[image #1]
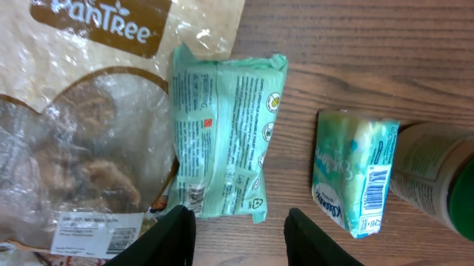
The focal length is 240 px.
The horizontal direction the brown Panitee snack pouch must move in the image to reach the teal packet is right.
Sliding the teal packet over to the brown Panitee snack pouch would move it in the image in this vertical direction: down.
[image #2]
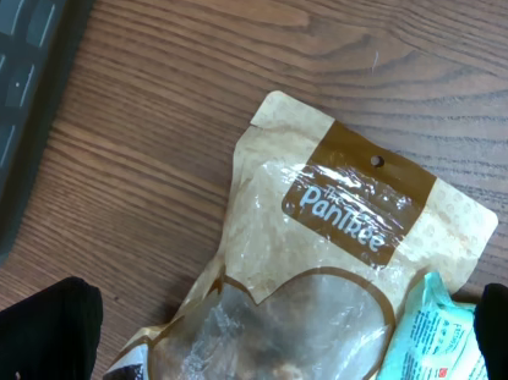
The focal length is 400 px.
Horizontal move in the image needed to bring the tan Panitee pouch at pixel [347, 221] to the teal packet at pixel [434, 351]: right.
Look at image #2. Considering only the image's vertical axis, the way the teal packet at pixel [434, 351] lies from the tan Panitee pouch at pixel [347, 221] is down.
